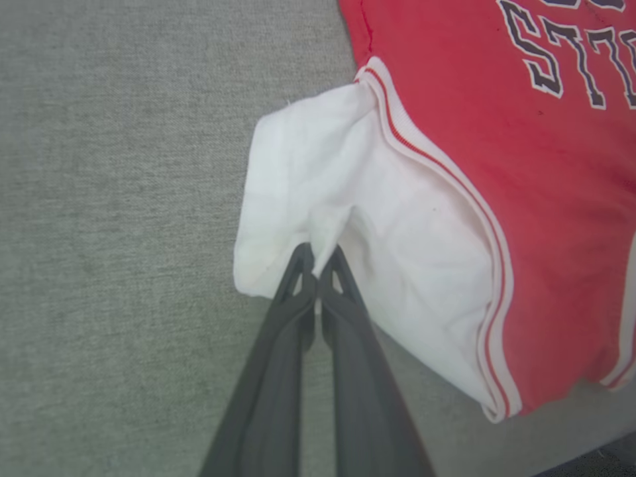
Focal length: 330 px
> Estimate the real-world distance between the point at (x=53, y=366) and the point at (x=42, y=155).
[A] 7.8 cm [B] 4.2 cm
[A] 7.8 cm
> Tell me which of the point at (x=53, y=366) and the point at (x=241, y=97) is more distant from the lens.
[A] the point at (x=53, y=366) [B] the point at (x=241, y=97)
[B] the point at (x=241, y=97)
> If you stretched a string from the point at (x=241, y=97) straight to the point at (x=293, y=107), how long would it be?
2.3 cm
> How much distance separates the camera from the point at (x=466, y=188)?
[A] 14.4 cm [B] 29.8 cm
[A] 14.4 cm
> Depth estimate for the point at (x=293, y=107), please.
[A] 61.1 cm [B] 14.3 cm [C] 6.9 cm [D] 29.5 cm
[B] 14.3 cm
